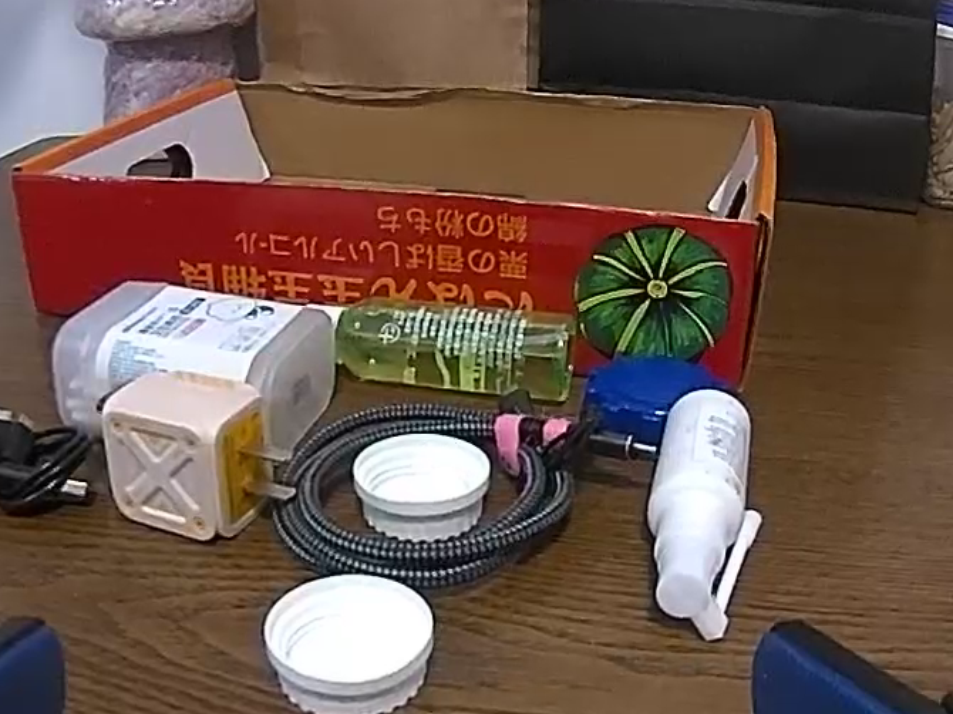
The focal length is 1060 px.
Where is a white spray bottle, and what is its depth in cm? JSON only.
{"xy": [699, 498], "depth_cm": 28.8}
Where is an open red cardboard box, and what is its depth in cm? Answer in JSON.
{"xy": [397, 249], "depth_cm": 41.3}
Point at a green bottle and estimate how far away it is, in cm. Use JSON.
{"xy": [457, 342], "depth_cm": 38.9}
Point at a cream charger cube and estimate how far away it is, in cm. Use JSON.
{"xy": [184, 480], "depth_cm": 30.8}
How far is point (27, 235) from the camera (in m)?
0.47
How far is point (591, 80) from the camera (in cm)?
65.3
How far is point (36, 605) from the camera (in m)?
0.29
